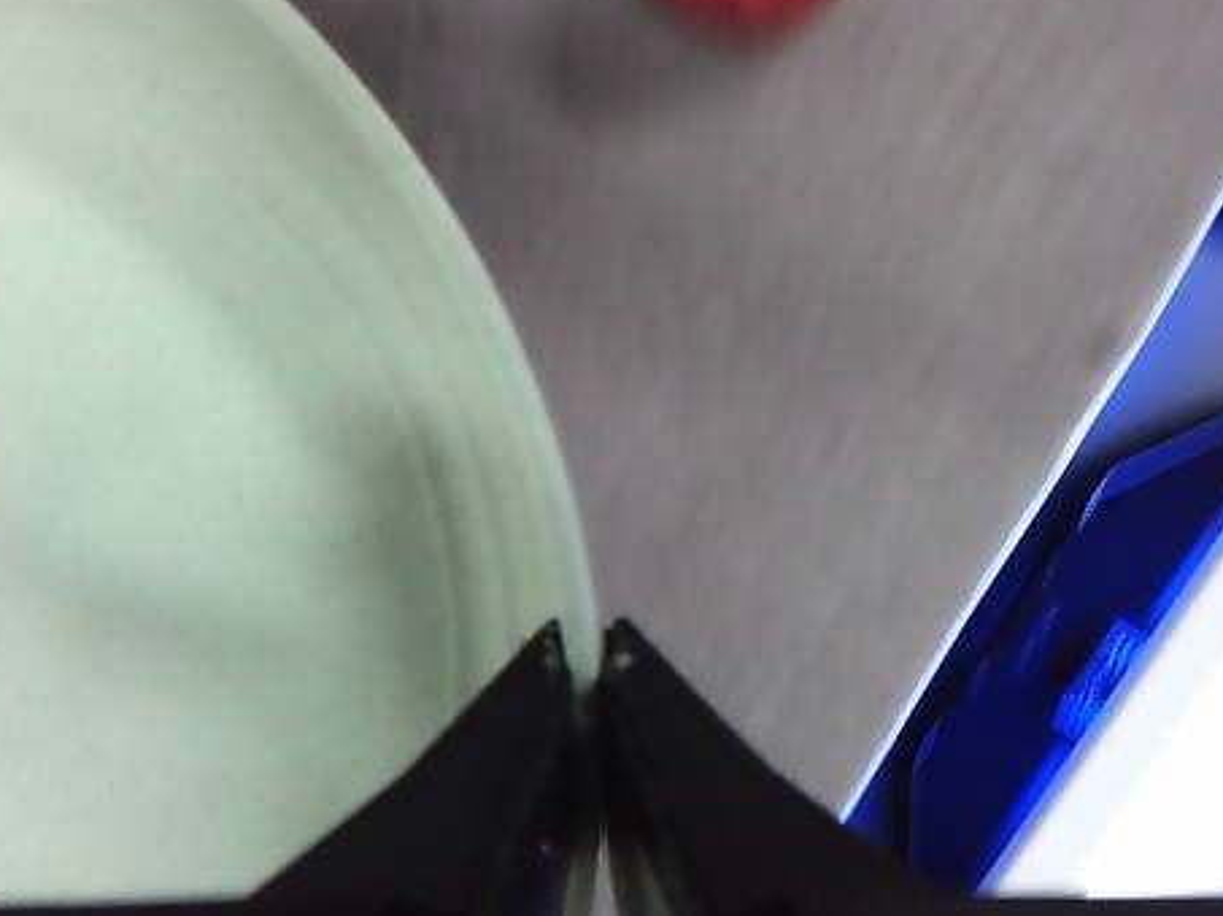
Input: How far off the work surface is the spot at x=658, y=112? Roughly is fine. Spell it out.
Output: zero centimetres
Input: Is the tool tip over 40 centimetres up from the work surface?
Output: no
